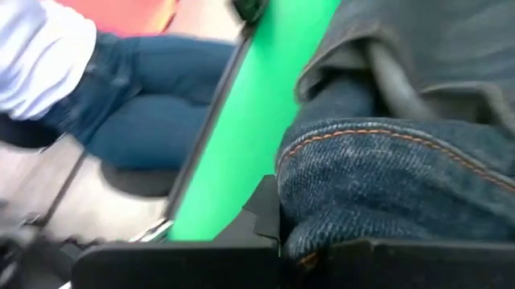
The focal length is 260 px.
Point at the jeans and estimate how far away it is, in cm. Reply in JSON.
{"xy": [133, 111], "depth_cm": 51.7}
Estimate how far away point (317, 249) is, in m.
0.062
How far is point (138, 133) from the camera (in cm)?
50.1
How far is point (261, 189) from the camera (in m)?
0.086
